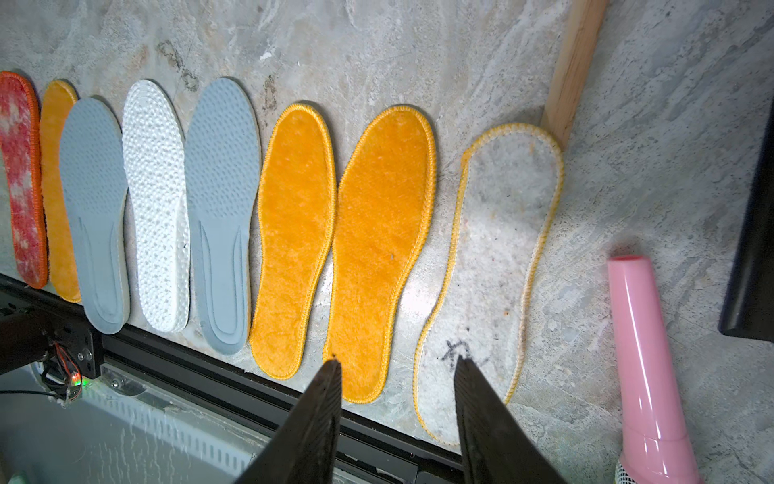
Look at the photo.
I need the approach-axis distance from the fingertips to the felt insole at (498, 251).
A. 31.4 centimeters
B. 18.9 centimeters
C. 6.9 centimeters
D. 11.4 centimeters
D
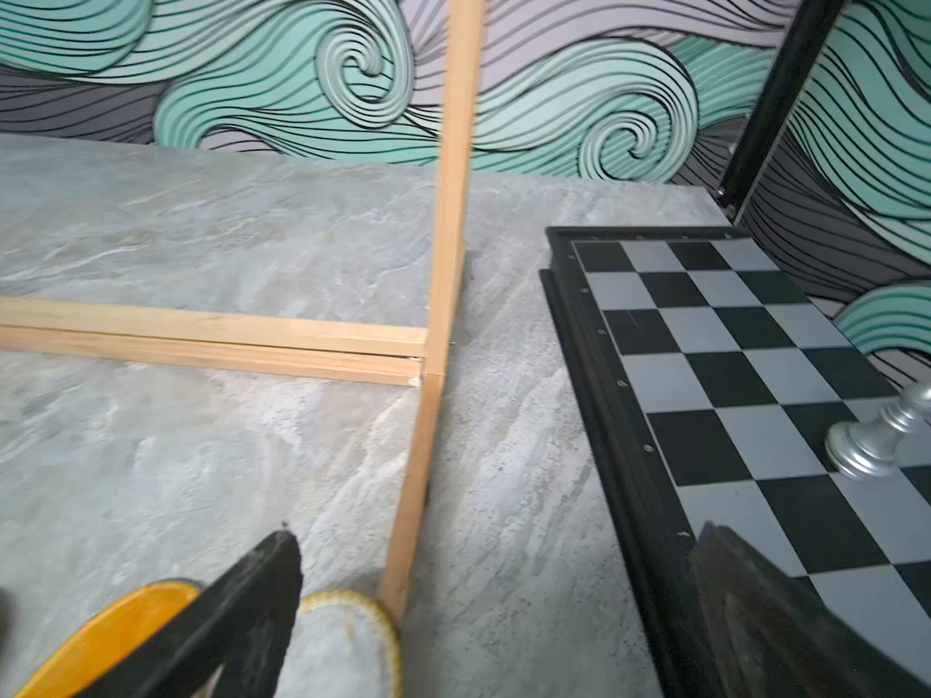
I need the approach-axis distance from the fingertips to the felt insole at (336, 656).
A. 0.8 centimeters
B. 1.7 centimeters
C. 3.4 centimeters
C
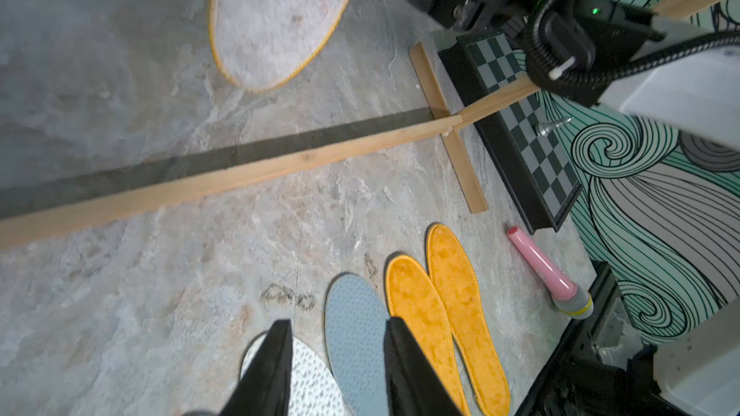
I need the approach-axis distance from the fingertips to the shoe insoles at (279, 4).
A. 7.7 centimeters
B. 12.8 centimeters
B
